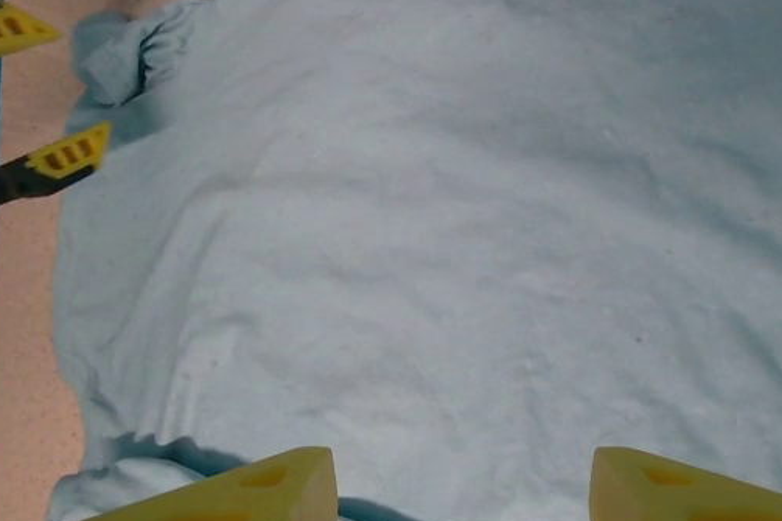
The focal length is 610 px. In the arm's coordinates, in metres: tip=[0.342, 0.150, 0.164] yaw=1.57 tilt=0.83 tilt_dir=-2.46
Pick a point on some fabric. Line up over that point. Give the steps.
Fabric: at (541, 167)
Going straight down, the gripper lands at: (704, 397)
Gap right in the picture: about -0.060 m
Gap up in the picture: about 0.094 m
Picture right, in the arm's axes = (cos(yaw), sin(yaw)) = (cos(1.57), sin(1.57)) = (0.001, 1.000)
Picture up, in the arm's axes = (-sin(yaw), cos(yaw)) = (-1.000, 0.001)
Move = gap right * picture right + gap up * picture up = -0.060 * (0.001, 1.000) + 0.094 * (-1.000, 0.001) = (-0.094, -0.060) m
Goal = tip + move = (0.342, 0.150) + (-0.094, -0.060) = (0.248, 0.090) m
Length of the move = sqrt((-0.094)^2 + (-0.060)^2) = 0.112 m
Lined up before moving (within 0.02 m)? 0.112 >= 0.02, so no
